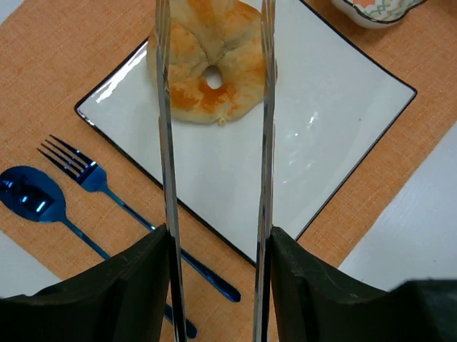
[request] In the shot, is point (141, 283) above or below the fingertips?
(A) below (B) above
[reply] (A) below
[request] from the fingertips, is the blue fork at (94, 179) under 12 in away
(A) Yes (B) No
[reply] (A) Yes
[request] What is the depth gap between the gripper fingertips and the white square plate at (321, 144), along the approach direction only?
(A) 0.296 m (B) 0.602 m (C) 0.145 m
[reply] (C) 0.145 m
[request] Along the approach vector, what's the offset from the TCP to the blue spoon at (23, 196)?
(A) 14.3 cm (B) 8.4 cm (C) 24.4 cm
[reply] (B) 8.4 cm
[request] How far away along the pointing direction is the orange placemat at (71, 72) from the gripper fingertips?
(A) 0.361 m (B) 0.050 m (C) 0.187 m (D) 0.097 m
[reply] (C) 0.187 m
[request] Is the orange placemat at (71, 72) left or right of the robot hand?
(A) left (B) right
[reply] (A) left
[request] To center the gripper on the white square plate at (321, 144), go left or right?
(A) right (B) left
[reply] (A) right
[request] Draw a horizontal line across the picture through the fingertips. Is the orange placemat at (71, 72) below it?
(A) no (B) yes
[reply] (A) no
